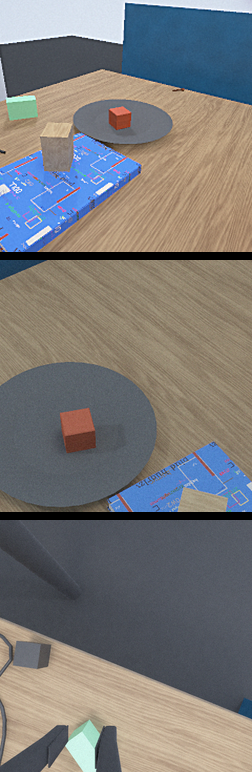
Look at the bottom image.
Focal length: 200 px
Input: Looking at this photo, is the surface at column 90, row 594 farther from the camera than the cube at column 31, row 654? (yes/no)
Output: yes
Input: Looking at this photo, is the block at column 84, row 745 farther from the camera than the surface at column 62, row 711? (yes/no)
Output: no
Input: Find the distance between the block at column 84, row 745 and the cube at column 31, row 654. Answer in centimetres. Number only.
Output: 14.5
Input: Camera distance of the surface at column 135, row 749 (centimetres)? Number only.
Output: 30.9
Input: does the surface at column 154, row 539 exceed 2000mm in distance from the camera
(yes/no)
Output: no
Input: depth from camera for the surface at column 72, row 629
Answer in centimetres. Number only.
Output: 105.9
